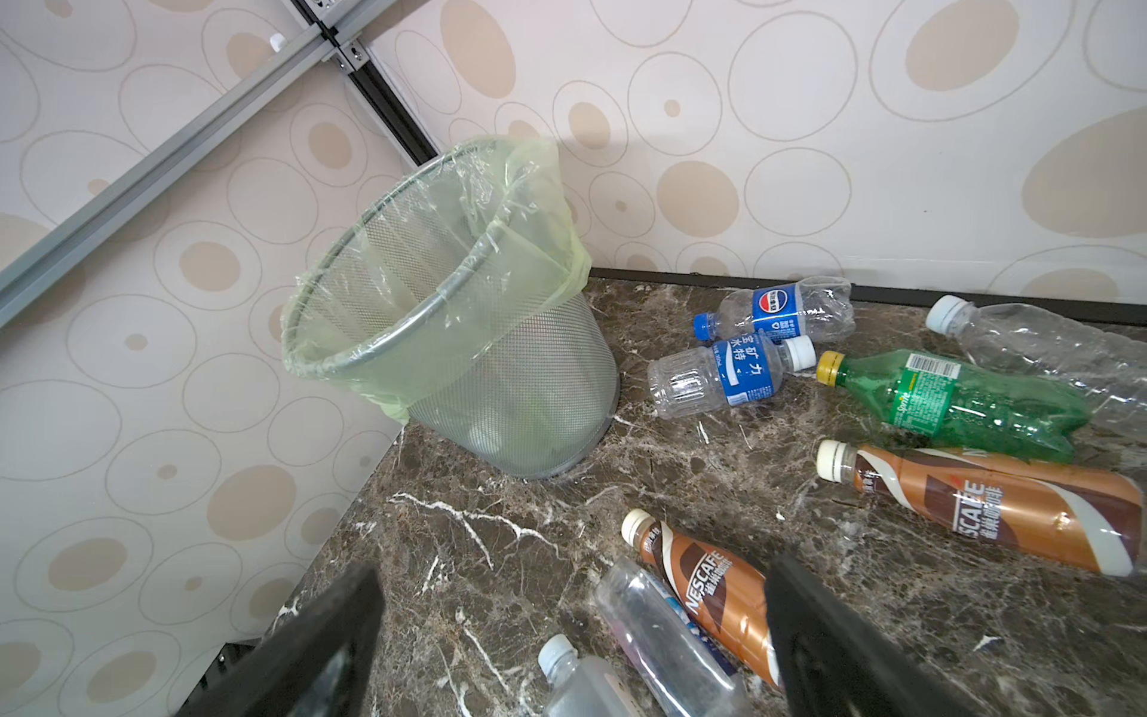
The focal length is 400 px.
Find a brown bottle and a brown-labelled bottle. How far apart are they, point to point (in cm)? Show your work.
Brown bottle: pixel (718, 586), depth ≈ 30.1 cm
Brown-labelled bottle: pixel (962, 496), depth ≈ 27.3 cm
Offset in the image plane ≈ 17.1 cm
Depth offset = 30.1 − 27.3 = 2.8 cm
Total distance = √(offset in the image plane² + depth offset²) = √(17.1² + 2.8²) = 17.3 cm
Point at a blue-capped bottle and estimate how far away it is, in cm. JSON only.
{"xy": [806, 307], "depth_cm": 40.1}
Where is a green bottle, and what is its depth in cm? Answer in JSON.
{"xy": [945, 399], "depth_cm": 30.4}
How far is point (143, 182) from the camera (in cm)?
44.4
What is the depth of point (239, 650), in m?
0.584
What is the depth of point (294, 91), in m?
0.549
